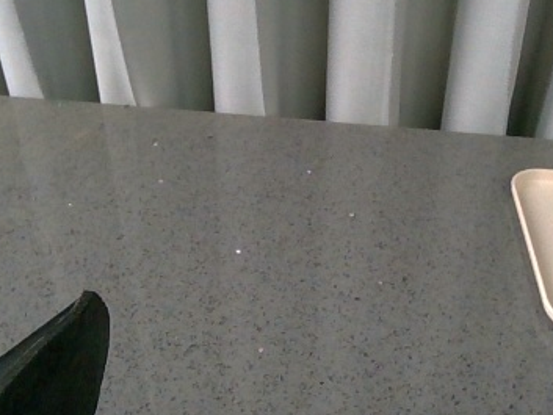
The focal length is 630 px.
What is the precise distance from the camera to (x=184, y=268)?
0.48 meters

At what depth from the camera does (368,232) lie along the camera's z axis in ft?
1.71

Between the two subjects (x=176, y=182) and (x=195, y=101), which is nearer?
(x=176, y=182)

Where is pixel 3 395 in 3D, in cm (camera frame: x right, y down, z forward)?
(-3.2, 2.2, 7.5)

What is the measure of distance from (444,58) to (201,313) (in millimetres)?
407

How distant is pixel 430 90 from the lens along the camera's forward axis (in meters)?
0.69

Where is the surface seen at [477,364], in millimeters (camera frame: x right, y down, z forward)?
(129, 100, 399)

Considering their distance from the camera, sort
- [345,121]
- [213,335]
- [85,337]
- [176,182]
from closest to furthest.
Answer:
1. [85,337]
2. [213,335]
3. [176,182]
4. [345,121]

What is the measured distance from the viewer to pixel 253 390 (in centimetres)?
38.3

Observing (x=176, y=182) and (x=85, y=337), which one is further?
(x=176, y=182)

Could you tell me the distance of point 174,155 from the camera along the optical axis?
63.7cm

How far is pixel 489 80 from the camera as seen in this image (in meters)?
0.64

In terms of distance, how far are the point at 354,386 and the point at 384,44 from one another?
37.4 centimetres

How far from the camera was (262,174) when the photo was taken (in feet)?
1.98

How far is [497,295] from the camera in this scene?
45.3 cm

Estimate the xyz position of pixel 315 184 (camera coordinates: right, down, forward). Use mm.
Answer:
(37, -22, 587)

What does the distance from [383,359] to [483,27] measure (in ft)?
1.22

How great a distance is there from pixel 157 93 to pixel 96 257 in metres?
0.29

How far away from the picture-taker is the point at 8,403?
75mm

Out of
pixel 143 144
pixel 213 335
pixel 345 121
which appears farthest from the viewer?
pixel 345 121

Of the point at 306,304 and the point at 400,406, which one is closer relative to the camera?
the point at 400,406

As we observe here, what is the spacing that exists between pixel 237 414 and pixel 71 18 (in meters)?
0.52

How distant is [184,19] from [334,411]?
1.568ft
